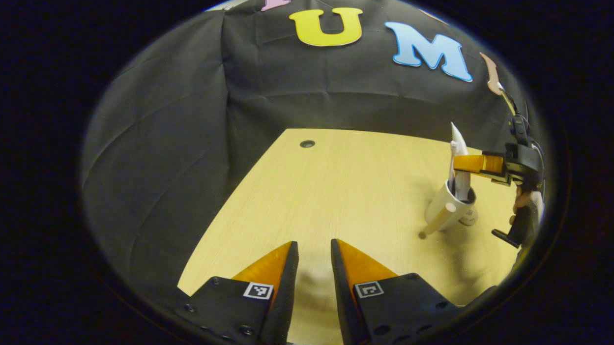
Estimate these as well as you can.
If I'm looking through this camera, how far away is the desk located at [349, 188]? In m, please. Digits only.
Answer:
0.377
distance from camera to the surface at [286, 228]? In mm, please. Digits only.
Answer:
307
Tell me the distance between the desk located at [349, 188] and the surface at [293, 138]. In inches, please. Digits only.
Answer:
14.5
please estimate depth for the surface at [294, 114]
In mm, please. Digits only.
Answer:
759
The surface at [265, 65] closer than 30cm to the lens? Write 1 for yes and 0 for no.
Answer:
0
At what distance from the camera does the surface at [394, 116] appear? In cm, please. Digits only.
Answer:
60.1
